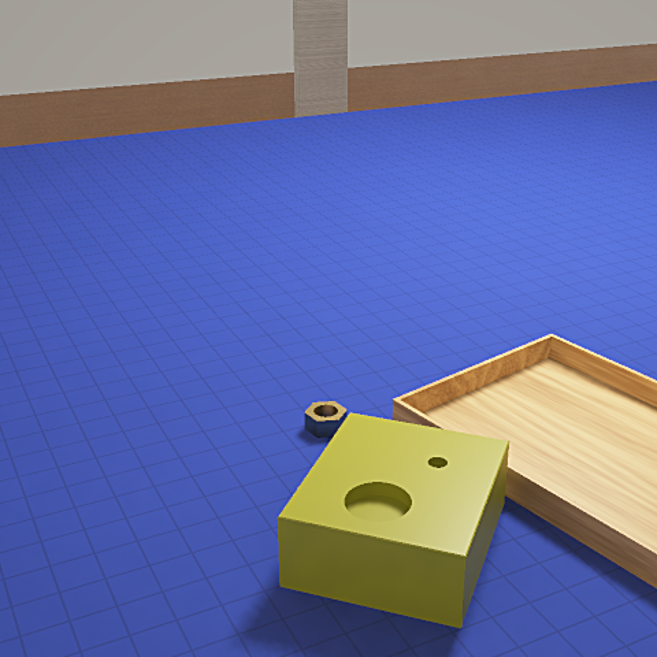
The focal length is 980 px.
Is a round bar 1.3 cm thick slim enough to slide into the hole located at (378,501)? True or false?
True

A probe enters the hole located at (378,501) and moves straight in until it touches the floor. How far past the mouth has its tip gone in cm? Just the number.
0.7

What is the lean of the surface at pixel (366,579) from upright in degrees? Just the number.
0

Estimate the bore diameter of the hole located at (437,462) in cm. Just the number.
0.9

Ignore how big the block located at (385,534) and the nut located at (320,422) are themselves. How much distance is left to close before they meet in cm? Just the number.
3.4

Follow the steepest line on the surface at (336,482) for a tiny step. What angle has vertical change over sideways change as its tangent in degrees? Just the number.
0

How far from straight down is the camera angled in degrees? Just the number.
65

